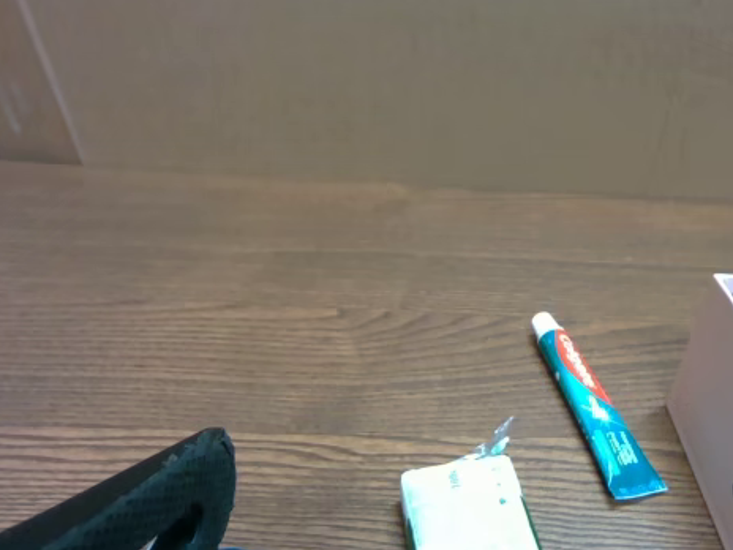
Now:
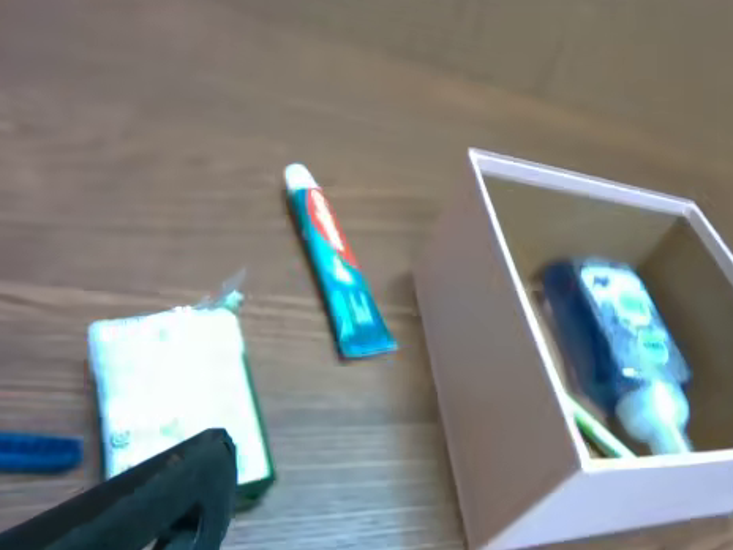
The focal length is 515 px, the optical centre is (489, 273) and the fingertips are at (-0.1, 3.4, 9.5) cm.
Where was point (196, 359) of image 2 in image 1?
[486, 504]
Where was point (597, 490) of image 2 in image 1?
out of view
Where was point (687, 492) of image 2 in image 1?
out of view
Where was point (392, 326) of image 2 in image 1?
[657, 465]
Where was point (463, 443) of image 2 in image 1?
out of view
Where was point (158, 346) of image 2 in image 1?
[456, 493]
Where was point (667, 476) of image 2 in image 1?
out of view
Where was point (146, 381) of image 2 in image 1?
[449, 526]
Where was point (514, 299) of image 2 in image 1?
out of view
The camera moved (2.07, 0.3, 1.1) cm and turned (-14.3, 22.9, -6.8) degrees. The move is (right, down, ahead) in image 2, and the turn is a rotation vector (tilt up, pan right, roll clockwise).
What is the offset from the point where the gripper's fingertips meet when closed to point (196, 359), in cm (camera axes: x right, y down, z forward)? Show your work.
Same point in image 1: (486, 504)
Lens distortion: small
Corrected for the turn = (486, 504) rotated by (14.3, -22.9, 6.8) degrees = (255, 361)
Disparity in x = 255 - 196 = 59 px
Pixels from centre = 255 - 489 = -234 px
Depth = (focal length × move right - pixels from centre × move ahead) / disparity = (515 × 2.07 - (-234) × 1.1) / 59 = (1066.05 - (-257.4)) / 59 = 1323.45 / 59 = 22.4 cm
Right of the camera = (x - centre x) × depth / focal length = (196 - 489) × 22.4 / 515 = -12.7 cm
Down from the camera = (y - centre y) × depth / focal length = (359 - 273) × 22.4 / 515 = 3.7 cm
Offset = (right, down, depth) - fingertips = (-12.7, 3.7, 22.4) - (-0.1, 3.4, 9.5) = (-12.6, 0.3, 12.9) cm
Would the fingertips close on that exact spot? no
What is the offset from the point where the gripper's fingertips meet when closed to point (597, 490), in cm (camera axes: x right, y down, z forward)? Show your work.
Same point in image 1: out of view, so can't triangulate
Depth by eye ≈ 19.9 cm
Right of the camera = (x - centre x) × depth / focal length = (597 - 489) × 19.9 / 515 = 4.2 cm
Down from the camera = (y - centre y) × depth / focal length = (490 - 273) × 19.9 / 515 = 8.4 cm
Offset = (right, down, depth) - fingertips = (4.2, 8.4, 19.9) - (-0.1, 3.4, 9.5) = (4.3, 5.0, 10.4) cm
Would the fingertips close on that exact spot? no
